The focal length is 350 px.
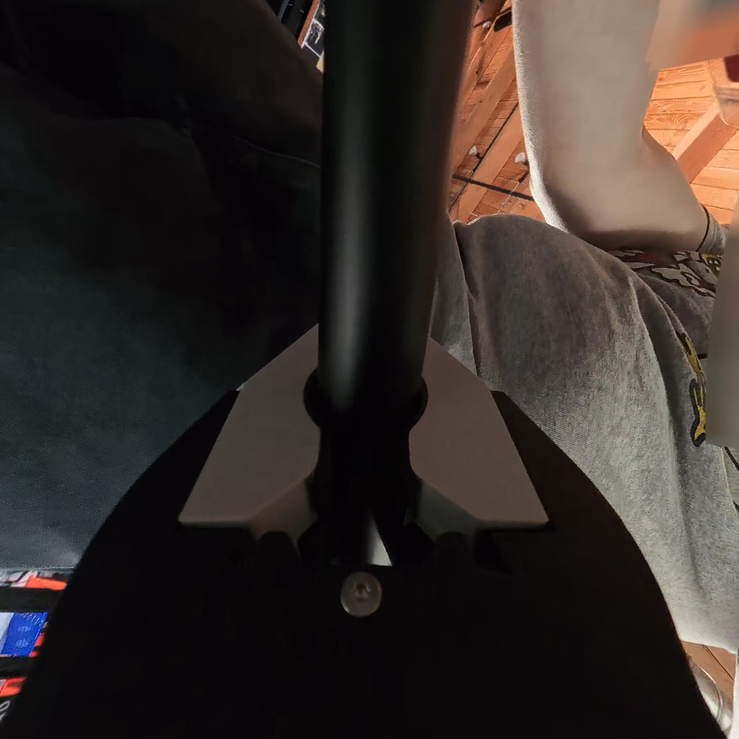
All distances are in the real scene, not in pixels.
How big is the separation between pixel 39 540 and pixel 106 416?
77 mm

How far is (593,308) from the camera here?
0.774 ft

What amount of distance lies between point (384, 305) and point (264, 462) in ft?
0.140

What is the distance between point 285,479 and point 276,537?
0.012 m

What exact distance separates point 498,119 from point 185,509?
18.794ft

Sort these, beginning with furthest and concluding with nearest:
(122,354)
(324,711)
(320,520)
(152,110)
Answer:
(152,110) → (122,354) → (320,520) → (324,711)

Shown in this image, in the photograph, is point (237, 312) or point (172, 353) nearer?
point (172, 353)

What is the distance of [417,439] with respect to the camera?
0.081m

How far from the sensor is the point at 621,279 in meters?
0.254

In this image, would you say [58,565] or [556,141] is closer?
[58,565]

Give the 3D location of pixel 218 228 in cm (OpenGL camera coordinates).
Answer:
(-8.8, 8.2, -19.8)

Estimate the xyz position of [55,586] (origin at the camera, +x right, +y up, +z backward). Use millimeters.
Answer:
(-2473, -1705, -2821)

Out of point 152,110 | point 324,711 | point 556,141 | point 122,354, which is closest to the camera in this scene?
point 324,711

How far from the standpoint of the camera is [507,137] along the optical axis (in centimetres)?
405.0

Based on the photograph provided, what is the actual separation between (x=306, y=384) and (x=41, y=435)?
0.146 metres

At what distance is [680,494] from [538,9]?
0.316 m

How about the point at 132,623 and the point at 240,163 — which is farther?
the point at 240,163

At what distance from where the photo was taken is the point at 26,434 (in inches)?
6.15

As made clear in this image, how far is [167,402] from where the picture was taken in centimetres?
17.6

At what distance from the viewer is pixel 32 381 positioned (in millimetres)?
153

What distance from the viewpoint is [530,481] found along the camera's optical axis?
0.233 feet

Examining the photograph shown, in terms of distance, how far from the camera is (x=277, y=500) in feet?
0.222

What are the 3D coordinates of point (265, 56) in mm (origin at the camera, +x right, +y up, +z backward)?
(-75, 224, -237)
